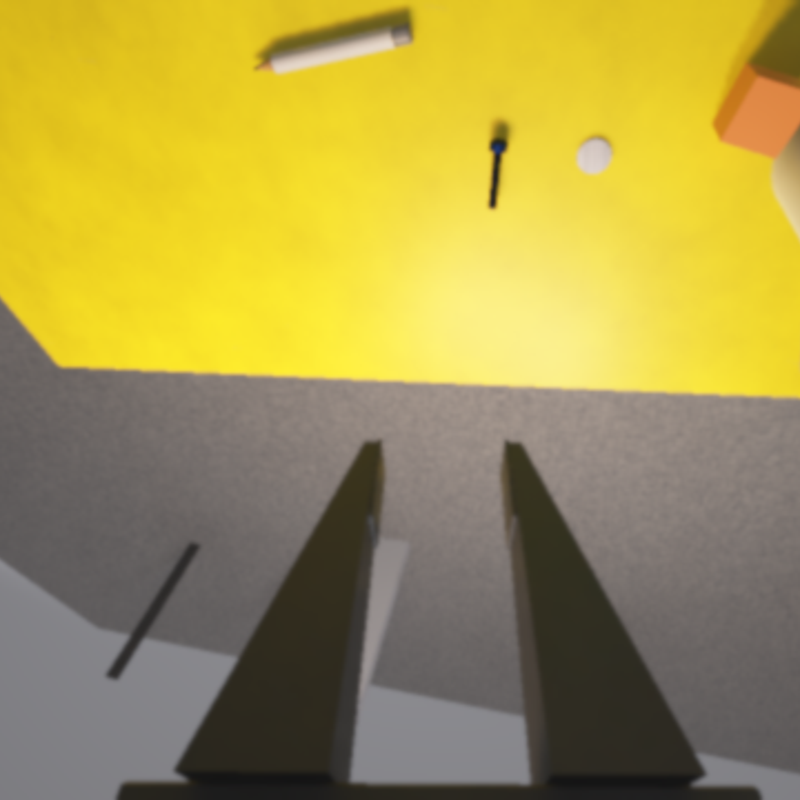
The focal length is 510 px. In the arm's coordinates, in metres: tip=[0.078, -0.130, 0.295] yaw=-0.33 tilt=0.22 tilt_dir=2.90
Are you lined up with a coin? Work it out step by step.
Coin: at (594, 156)
Where the gripper would land: (533, 143)
Offset right in the image ≈ 0.035 m
Offset up in the image ≈ -0.004 m
Image right, in the arm's axes = (cos(yaw), sin(yaw)) = (cos(-0.33), sin(-0.33)) = (0.946, -0.324)
Image up, in the arm's axes = (-sin(yaw), cos(yaw)) = (0.324, 0.946)
Move = offset right × image right + offset up × image up = 0.035 × (0.946, -0.324) + (-0.004) × (0.324, 0.946) = (0.032, -0.015) m
New position = tip + move = (0.078, -0.130) + (0.032, -0.015) = (0.110, -0.145) m
Distance to move = √(0.032² + (-0.015)²) = 0.035 m
Lined up (within 0.02 m)? 0.035 ≥ 0.02, so no
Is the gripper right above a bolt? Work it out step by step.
Bolt: at (496, 167)
Where the gripper would land: (533, 143)
Offset right in the image ≈ -0.019 m
Offset up in the image ≈ -0.012 m
Image right, in the arm's axes = (cos(yaw), sin(yaw)) = (cos(-0.33), sin(-0.33)) = (0.946, -0.324)
Image up, in the arm's axes = (-sin(yaw), cos(yaw)) = (0.324, 0.946)
Move = offset right × image right + offset up × image up = -0.019 × (0.946, -0.324) + (-0.012) × (0.324, 0.946) = (-0.022, -0.005) m
New position = tip + move = (0.078, -0.130) + (-0.022, -0.005) = (0.056, -0.135) m
Distance to move = √((-0.022)² + (-0.005)²) = 0.023 m
Lined up (within 0.02 m)? 0.023 ≥ 0.02, so no
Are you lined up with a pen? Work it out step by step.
Pen: at (338, 50)
Where the gripper would land: (533, 143)
Offset right in the image ≈ -0.109 m
Offset up in the image ≈ 0.042 m
Image right, in the arm's axes = (cos(yaw), sin(yaw)) = (cos(-0.33), sin(-0.33)) = (0.946, -0.324)
Image up, in the arm's axes = (-sin(yaw), cos(yaw)) = (0.324, 0.946)
Move = offset right × image right + offset up × image up = -0.109 × (0.946, -0.324) + 0.042 × (0.324, 0.946) = (-0.090, 0.075) m
New position = tip + move = (0.078, -0.130) + (-0.090, 0.075) = (-0.012, -0.055) m
Distance to move = √((-0.090)² + 0.075²) = 0.117 m
Lined up (within 0.02 m)? 0.117 ≥ 0.02, so no
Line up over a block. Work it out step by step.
Block: at (763, 110)
Where the gripper would land: (533, 143)
Offset right in the image ≈ 0.103 m
Offset up in the image ≈ 0.031 m
Image right, in the arm's axes = (cos(yaw), sin(yaw)) = (cos(-0.33), sin(-0.33)) = (0.946, -0.324)
Image up, in the arm's axes = (-sin(yaw), cos(yaw)) = (0.324, 0.946)
Move = offset right × image right + offset up × image up = 0.103 × (0.946, -0.324) + 0.031 × (0.324, 0.946) = (0.107, -0.004) m
New position = tip + move = (0.078, -0.130) + (0.107, -0.004) = (0.185, -0.134) m
Distance to move = √(0.107² + (-0.004)²) = 0.107 m
Lined up to begin with (within 0.02 m)? 0.107 ≥ 0.02, so no
